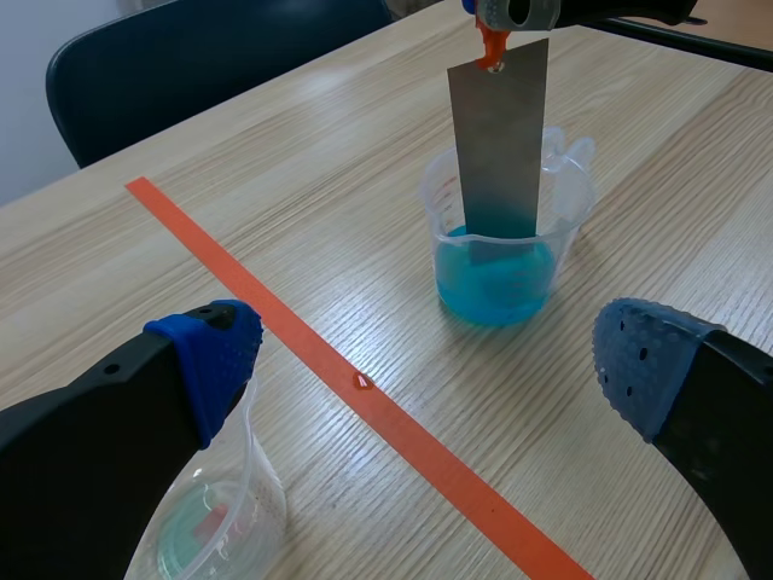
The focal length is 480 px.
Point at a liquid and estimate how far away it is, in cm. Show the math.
Pixel: (498, 290)
Edges: (437, 283), (550, 283)
Span in the image = 550 − 437 = 113 px
Physical span ≈ 6.7 cm
Depth = focal length × physical span ÷ span in the image = 480 × 6.7 ÷ 113 = 28.5 cm
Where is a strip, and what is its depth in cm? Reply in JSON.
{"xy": [503, 525], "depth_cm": 22.8}
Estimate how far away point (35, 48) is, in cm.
112.3
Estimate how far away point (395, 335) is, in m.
0.31
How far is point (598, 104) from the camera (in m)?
0.47
